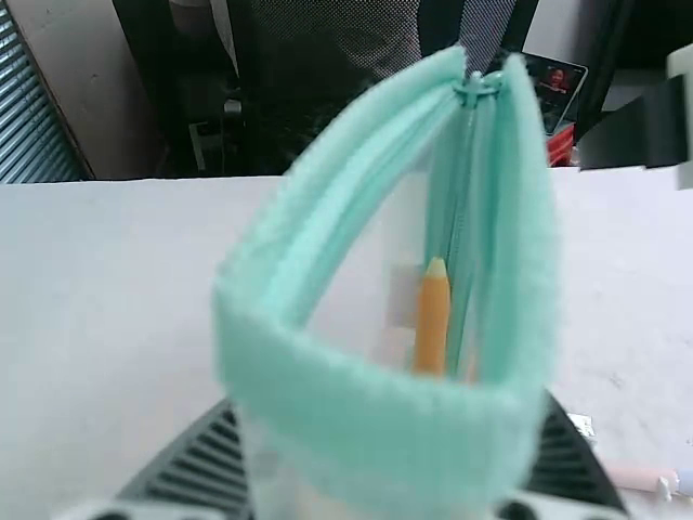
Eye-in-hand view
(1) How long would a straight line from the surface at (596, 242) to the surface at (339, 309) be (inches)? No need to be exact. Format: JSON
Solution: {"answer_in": 9}
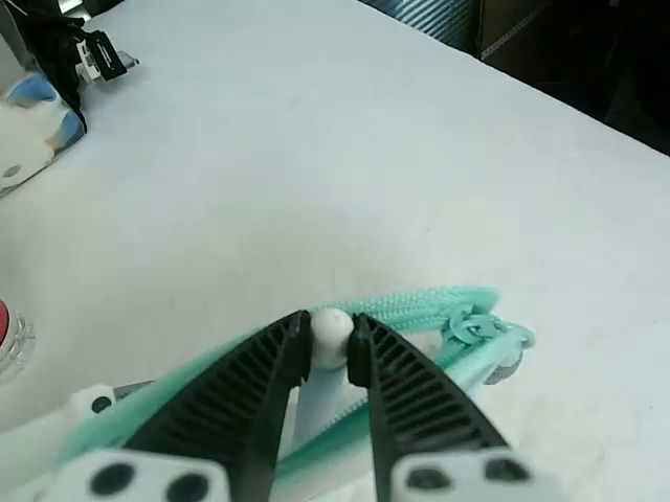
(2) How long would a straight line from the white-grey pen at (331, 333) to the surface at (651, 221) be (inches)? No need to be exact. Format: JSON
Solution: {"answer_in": 13}
